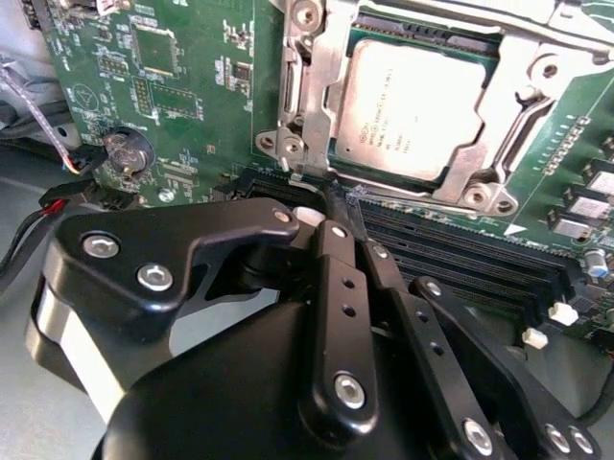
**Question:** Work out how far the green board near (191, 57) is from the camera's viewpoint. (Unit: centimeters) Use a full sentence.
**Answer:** In camera coordinates, the green board near (191, 57) has a depth of 13.7cm.

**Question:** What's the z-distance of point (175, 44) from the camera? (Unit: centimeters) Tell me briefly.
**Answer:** Point (175, 44) lies at roughly 13.5cm from the camera.

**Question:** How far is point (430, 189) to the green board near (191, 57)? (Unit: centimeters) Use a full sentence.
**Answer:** As the crow flies, point (430, 189) to the green board near (191, 57) is 10.0cm.

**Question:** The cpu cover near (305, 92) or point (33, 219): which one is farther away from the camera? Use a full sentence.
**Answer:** Of the cpu cover near (305, 92) and point (33, 219), the more distant from the viewpoint is point (33, 219).

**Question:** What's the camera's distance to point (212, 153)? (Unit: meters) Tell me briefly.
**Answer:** The z-distance from the camera to point (212, 153) is 0.165m.

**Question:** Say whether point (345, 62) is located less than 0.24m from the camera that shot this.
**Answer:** yes

